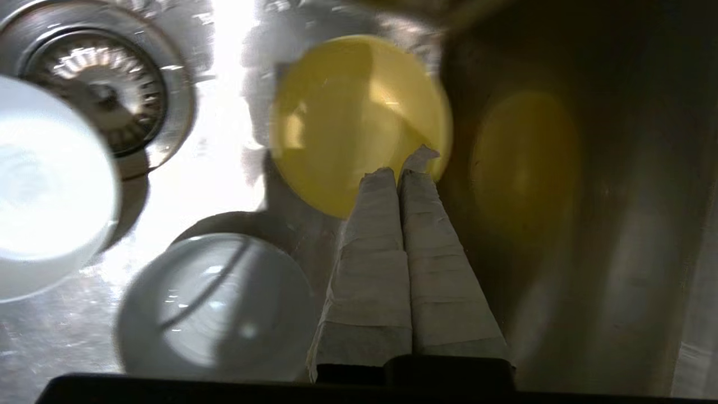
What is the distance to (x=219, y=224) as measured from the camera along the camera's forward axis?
27.2 cm

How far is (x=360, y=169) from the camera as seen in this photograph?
289 mm

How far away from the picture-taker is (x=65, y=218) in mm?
231

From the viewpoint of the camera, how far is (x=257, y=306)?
27.5 cm

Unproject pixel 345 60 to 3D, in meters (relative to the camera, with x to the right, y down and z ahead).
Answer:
(-0.010, -0.101, 0.256)

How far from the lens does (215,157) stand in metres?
0.271

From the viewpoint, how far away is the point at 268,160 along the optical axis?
279mm

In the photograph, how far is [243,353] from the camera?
0.892 feet

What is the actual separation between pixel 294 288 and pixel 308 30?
0.641 ft

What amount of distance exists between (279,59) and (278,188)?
9.7 centimetres

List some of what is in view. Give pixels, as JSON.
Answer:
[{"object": "drain", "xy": [106, 92]}, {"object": "yellow bowl", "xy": [359, 120]}]

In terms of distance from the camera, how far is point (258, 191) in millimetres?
278

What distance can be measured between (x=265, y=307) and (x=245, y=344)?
3.1 centimetres

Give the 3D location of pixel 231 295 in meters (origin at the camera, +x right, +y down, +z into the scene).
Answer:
(-0.099, 0.071, 0.276)

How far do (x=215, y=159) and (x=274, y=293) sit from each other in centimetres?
11.0
